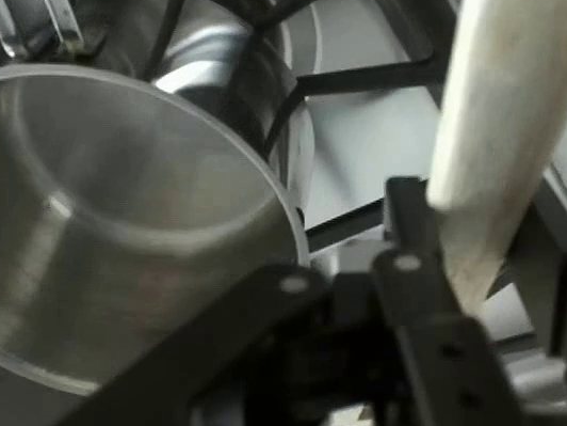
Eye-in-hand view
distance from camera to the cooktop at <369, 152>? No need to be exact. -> About 44 centimeters.
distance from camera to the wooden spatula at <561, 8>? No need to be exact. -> About 11 centimeters.
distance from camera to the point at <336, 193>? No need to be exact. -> About 46 centimeters.
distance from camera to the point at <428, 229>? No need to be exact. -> About 14 centimeters.
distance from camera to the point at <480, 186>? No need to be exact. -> About 14 centimeters.
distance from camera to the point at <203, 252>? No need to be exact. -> About 43 centimeters.
